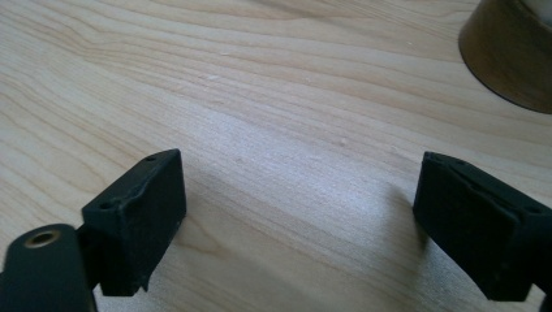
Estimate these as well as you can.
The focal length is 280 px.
what depth is point [42, 107] at
[cm] Round it. Use a full sentence.
The range from the camera to point [42, 107] is 12 cm.

Need the farther of point [188, 251] and point [207, 51] from the camera. Use a full sentence.
Of point [188, 251] and point [207, 51], the camera is farther from point [207, 51].

How far is point [391, 247] from me, looking through this camera (cm)? Round it. Use a full sentence.
The distance from the camera to point [391, 247] is 9 cm.

